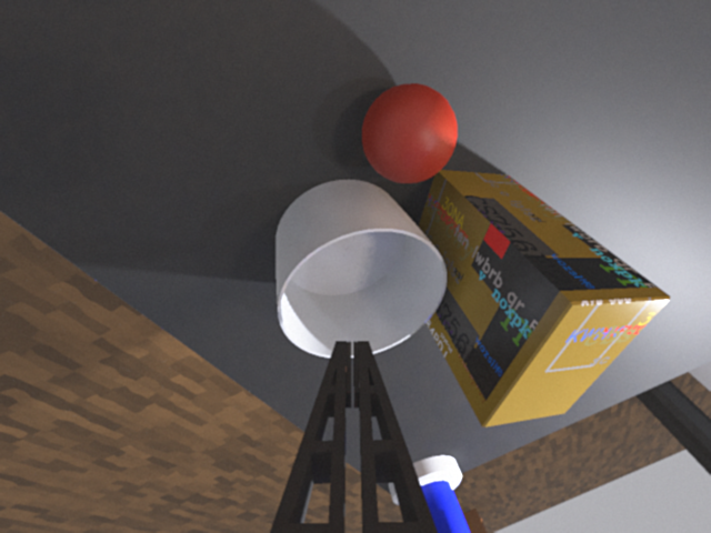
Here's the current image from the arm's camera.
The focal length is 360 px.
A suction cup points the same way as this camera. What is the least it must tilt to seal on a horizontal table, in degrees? 41 deg
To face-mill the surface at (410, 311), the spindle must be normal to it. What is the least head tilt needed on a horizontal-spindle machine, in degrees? 3 deg
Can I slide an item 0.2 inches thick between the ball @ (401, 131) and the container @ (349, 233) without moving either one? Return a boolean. true
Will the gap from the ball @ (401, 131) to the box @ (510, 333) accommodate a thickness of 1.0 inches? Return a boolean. false
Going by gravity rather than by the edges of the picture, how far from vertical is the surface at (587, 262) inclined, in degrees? 0 deg
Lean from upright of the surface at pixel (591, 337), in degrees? 90 deg
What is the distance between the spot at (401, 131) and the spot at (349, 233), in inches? 1.7 inches
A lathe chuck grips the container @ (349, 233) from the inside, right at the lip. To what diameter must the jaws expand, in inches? 3.0 inches
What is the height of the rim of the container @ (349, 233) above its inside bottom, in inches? 1.7 inches
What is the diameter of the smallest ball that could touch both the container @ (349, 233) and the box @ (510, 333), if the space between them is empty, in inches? 0.2 inches
